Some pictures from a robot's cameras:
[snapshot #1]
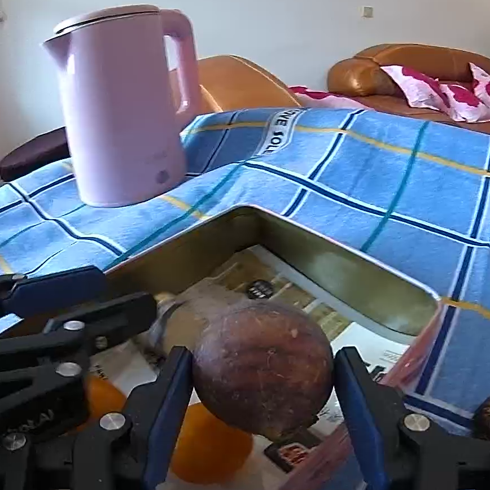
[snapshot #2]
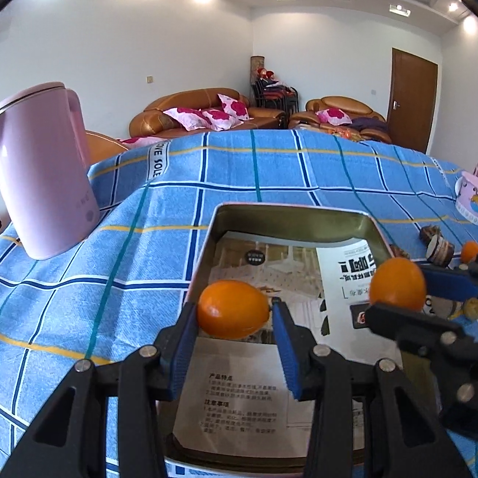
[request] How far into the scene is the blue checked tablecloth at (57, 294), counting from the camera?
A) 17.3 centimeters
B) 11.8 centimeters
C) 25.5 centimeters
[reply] A
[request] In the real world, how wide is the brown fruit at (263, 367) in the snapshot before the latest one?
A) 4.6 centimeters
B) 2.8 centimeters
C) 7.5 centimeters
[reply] A
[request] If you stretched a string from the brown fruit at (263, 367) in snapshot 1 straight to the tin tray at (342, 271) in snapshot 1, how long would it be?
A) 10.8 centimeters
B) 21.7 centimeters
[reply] A
